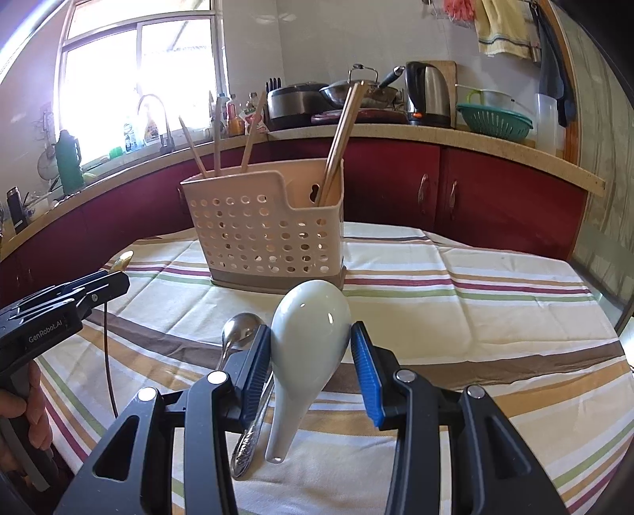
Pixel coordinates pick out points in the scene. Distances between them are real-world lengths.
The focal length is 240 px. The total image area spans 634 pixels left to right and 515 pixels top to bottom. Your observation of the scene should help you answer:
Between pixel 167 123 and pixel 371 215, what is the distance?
1098 millimetres

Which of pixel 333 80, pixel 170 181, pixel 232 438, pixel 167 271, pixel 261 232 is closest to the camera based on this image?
pixel 232 438

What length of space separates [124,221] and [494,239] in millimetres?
1085

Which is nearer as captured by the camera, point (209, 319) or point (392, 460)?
point (392, 460)

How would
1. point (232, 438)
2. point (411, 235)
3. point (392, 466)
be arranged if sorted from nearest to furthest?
point (392, 466), point (232, 438), point (411, 235)

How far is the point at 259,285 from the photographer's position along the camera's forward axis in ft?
0.968

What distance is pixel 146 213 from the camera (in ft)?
2.217

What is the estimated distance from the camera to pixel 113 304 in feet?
0.962

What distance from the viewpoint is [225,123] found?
3.647 feet

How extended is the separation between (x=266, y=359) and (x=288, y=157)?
2.991 ft

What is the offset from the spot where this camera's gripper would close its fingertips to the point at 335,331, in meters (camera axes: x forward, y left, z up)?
(-0.019, -0.011, 0.008)

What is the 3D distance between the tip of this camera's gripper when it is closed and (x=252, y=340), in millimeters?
119

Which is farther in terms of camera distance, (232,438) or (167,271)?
(167,271)

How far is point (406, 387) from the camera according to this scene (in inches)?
2.72

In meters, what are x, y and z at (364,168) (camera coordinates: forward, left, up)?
(0.638, -0.156, 0.292)

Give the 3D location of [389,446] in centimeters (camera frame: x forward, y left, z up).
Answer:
(13.2, -5.7, -12.3)

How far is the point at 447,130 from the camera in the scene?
404 mm

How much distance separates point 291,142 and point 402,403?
3.018ft

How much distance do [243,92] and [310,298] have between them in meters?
1.656

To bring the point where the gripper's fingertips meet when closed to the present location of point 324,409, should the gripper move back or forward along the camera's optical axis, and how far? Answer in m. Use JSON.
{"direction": "forward", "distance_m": 0.036}

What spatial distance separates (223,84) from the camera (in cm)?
114.5

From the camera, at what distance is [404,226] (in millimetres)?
616

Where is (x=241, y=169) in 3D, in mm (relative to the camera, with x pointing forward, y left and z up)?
(272, 83, 125)

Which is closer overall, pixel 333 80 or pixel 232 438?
pixel 232 438

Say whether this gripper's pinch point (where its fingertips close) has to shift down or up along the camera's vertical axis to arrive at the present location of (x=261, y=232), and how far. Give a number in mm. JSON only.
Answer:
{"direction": "up", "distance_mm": 77}

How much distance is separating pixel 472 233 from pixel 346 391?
0.526m

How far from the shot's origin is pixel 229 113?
42.35 inches
